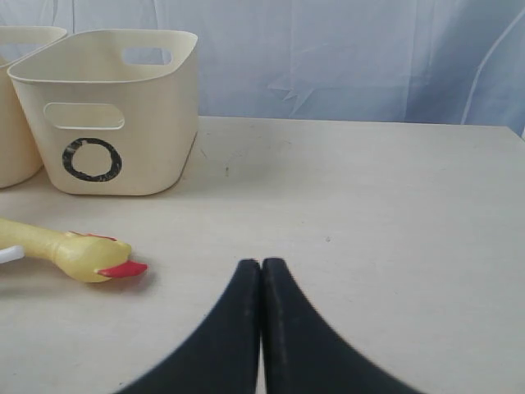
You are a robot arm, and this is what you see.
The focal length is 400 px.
> How far is the chicken at (90, 258) displaced sideways from the gripper fingers?
Left: 6 inches
> What forward distance along the approach axis separates the fingertips from the chicken at (90, 258)?
Approx. 8 inches
